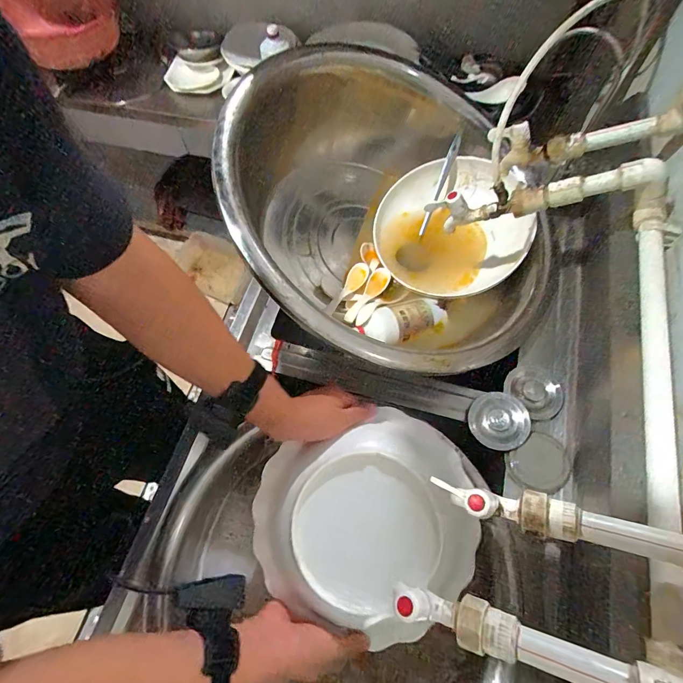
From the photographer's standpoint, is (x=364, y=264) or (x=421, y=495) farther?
(x=364, y=264)

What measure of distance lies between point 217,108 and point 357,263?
785 millimetres

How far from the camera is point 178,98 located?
3.822 ft

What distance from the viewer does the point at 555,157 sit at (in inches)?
23.58

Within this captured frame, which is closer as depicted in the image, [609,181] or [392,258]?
[609,181]

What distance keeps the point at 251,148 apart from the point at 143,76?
717mm

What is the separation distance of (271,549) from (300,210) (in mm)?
605

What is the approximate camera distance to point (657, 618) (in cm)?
33.4

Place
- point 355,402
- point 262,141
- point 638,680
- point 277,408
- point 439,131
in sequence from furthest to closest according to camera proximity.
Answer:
point 439,131 > point 262,141 > point 355,402 > point 277,408 > point 638,680

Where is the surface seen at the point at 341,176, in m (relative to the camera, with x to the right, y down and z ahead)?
(-0.001, -0.381, 0.892)

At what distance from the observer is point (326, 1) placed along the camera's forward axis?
781mm

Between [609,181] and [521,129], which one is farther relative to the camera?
[521,129]

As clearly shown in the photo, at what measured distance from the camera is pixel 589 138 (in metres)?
0.561

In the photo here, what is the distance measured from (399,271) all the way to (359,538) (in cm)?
49.2

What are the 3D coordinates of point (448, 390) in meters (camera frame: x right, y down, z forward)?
(0.167, 0.076, 0.606)

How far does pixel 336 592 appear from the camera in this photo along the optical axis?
44.4 centimetres

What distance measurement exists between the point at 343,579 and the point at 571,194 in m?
0.572

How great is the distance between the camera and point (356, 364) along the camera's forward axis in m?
0.625

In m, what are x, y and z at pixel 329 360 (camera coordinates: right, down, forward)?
(-0.020, 0.030, 0.631)

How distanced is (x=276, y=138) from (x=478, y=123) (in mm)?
397

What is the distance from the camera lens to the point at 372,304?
2.300 feet

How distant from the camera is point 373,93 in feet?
2.522

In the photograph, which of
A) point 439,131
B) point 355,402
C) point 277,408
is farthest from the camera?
point 439,131
